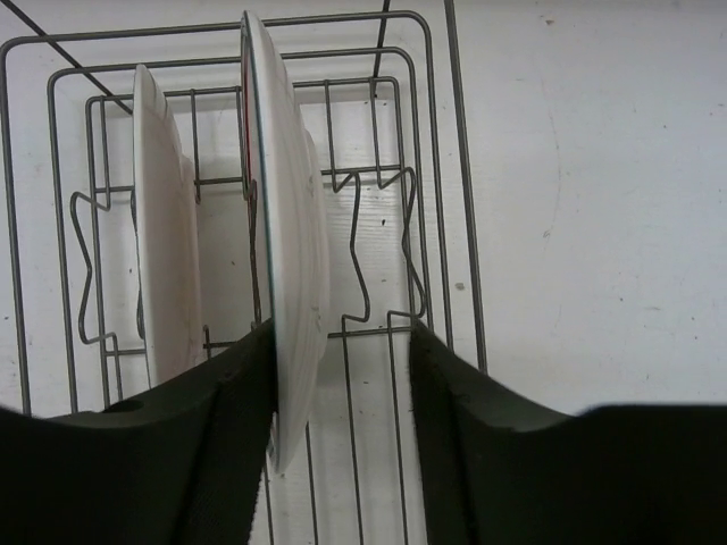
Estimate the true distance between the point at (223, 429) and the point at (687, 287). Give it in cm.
35.7
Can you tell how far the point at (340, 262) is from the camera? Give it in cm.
31.8
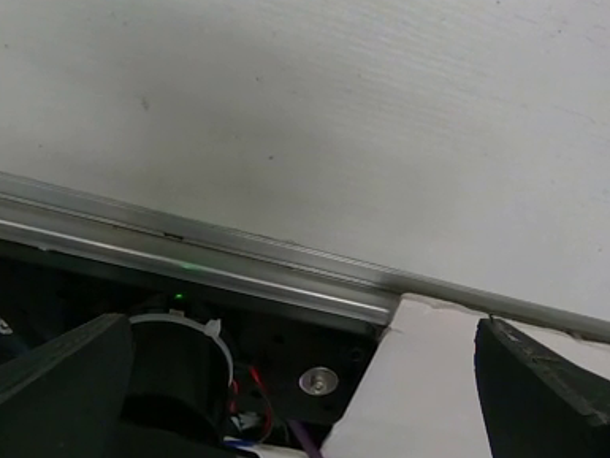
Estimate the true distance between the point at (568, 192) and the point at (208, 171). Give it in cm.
15.8
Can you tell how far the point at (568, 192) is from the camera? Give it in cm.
27.3
